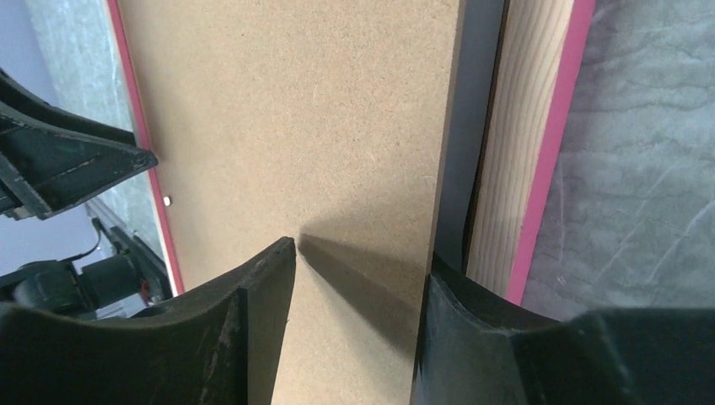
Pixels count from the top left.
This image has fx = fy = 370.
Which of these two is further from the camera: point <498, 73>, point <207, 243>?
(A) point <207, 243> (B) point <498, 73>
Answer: A
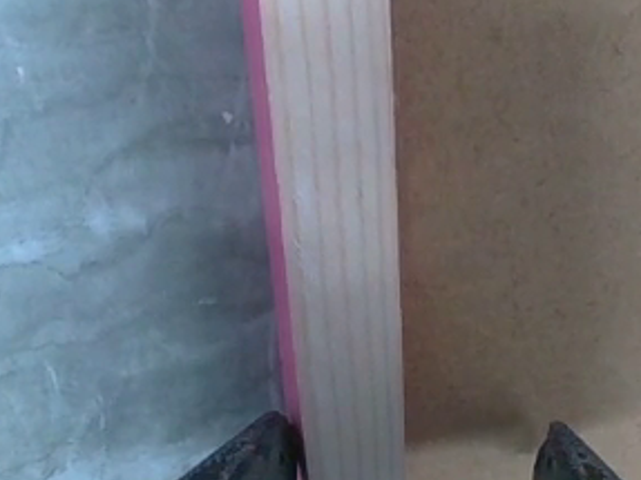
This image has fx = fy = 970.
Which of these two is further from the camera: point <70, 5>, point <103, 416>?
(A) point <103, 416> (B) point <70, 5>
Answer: A
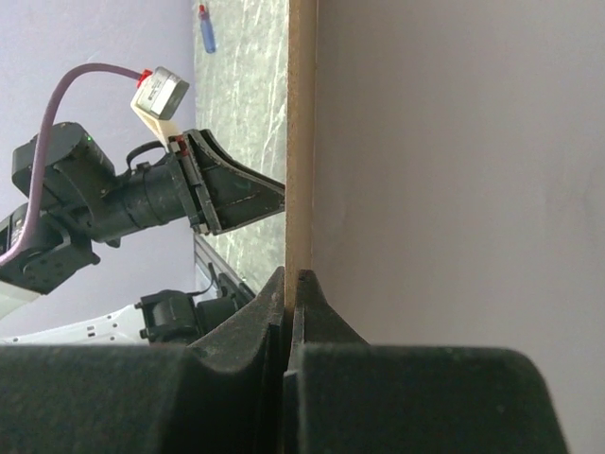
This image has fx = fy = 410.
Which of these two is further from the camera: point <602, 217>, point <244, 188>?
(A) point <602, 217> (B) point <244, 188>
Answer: B
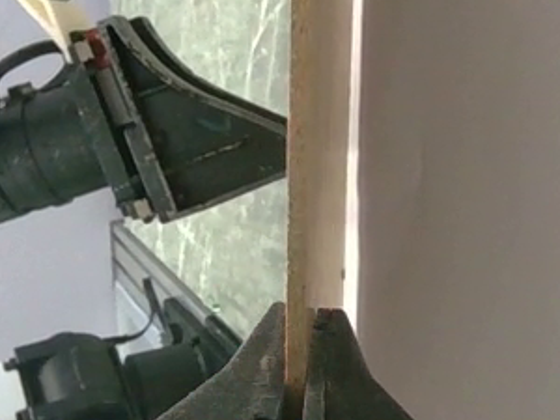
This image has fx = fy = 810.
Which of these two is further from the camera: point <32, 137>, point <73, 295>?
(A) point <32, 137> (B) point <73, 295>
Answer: B
